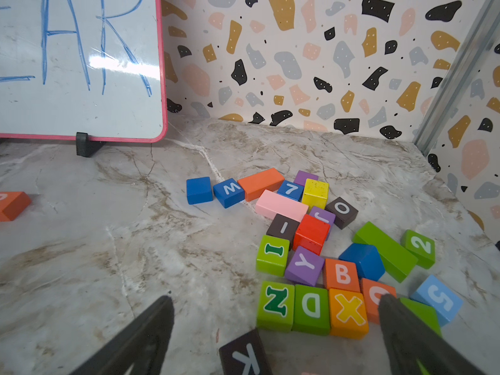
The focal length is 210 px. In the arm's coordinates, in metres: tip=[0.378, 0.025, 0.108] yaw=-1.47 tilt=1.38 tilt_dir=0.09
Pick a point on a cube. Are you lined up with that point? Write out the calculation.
Cube: at (311, 305)
Where the gripper would land if lowered vertically: (269, 364)
Error right in the image ≈ 0.033 m
Error up in the image ≈ 0.037 m
Image right, in the arm's axes = (cos(yaw), sin(yaw)) = (cos(-1.47), sin(-1.47)) = (0.101, -0.995)
Image up, in the arm's axes = (-sin(yaw), cos(yaw)) = (0.995, 0.101)
Move = error right × image right + error up × image up = 0.033 × (0.101, -0.995) + 0.037 × (0.995, 0.101) = (0.040, -0.029) m
Target = tip + move = (0.378, 0.025) + (0.040, -0.029) = (0.418, -0.004) m
Distance to move = √(0.040² + (-0.029)²) = 0.049 m
Lined up (within 0.02 m)? 0.049 ≥ 0.02, so no
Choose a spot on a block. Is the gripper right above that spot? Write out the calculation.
Block: at (398, 259)
Where the gripper would land if lowered vertically: (269, 364)
Error right in the image ≈ 0.128 m
Error up in the image ≈ 0.084 m
Image right, in the arm's axes = (cos(yaw), sin(yaw)) = (cos(-1.47), sin(-1.47)) = (0.101, -0.995)
Image up, in the arm's axes = (-sin(yaw), cos(yaw)) = (0.995, 0.101)
Move = error right × image right + error up × image up = 0.128 × (0.101, -0.995) + 0.084 × (0.995, 0.101) = (0.097, -0.119) m
Target = tip + move = (0.378, 0.025) + (0.097, -0.119) = (0.475, -0.094) m
Distance to move = √(0.097² + (-0.119)²) = 0.154 m
Lined up (within 0.02 m)? 0.154 ≥ 0.02, so no
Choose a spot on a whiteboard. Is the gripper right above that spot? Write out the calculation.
Whiteboard: at (73, 69)
Where the gripper would land if lowered vertically: (269, 364)
Error right in the image ≈ -0.290 m
Error up in the image ≈ 0.278 m
Image right, in the arm's axes = (cos(yaw), sin(yaw)) = (cos(-1.47), sin(-1.47)) = (0.101, -0.995)
Image up, in the arm's axes = (-sin(yaw), cos(yaw)) = (0.995, 0.101)
Move = error right × image right + error up × image up = -0.290 × (0.101, -0.995) + 0.278 × (0.995, 0.101) = (0.247, 0.317) m
Target = tip + move = (0.378, 0.025) + (0.247, 0.317) = (0.625, 0.342) m
Distance to move = √(0.247² + 0.317²) = 0.402 m
Lined up (within 0.02 m)? 0.402 ≥ 0.02, so no
